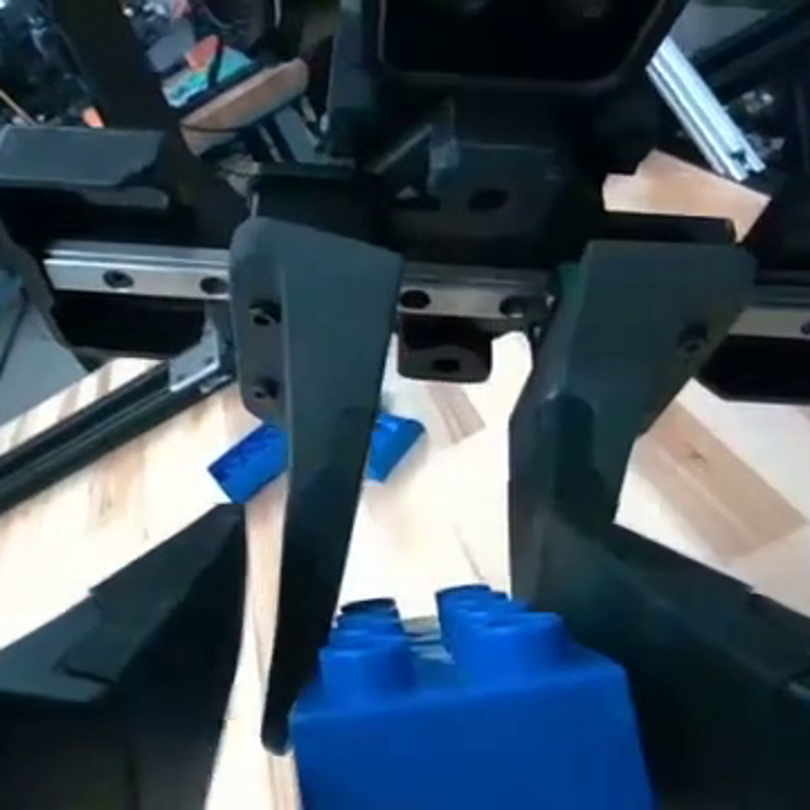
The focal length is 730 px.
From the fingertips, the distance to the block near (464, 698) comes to 1.7 inches.
